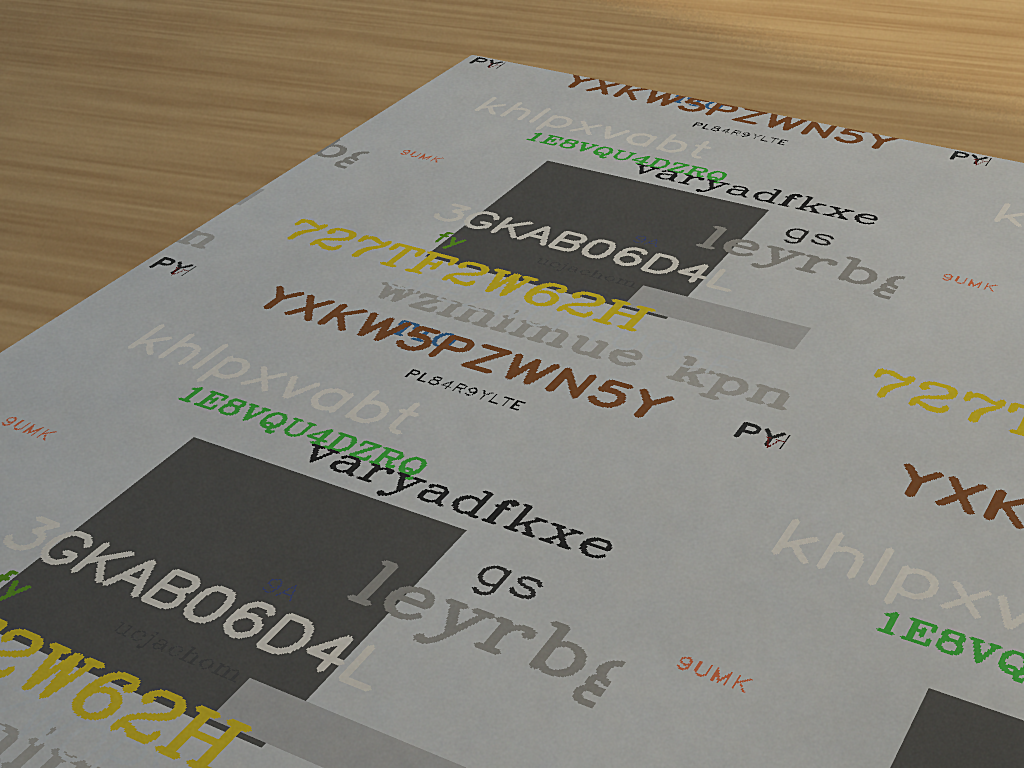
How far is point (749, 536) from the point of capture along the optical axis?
0.255m

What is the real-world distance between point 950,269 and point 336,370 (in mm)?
130

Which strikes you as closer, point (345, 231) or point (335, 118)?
point (345, 231)

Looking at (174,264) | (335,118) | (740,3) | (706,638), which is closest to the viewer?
(706,638)

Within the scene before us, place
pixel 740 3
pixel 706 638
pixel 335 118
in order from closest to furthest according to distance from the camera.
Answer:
pixel 706 638 → pixel 335 118 → pixel 740 3

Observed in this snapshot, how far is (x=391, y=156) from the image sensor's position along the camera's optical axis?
0.381 metres

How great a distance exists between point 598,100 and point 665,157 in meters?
0.038

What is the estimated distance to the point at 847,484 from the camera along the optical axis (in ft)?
0.876

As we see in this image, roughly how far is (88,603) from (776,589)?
0.346 ft

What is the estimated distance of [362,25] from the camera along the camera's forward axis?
458 mm

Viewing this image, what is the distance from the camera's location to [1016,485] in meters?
0.266

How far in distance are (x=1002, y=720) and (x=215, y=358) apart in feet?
0.519

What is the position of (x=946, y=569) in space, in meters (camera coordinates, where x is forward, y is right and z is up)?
(0.248, 0.068, -0.029)

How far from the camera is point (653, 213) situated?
1.160 feet

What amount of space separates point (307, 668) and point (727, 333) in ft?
0.387

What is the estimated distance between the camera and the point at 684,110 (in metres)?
0.402

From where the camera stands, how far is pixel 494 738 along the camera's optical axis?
0.218 metres

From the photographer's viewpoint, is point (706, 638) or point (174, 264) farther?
point (174, 264)

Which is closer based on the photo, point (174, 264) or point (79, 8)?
point (174, 264)

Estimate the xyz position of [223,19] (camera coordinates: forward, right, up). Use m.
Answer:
(0.463, -0.084, 0.106)

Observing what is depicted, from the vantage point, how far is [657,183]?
0.366m

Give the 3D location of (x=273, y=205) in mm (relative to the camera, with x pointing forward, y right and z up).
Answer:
(359, -54, 40)

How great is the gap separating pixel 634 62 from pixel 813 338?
0.149m
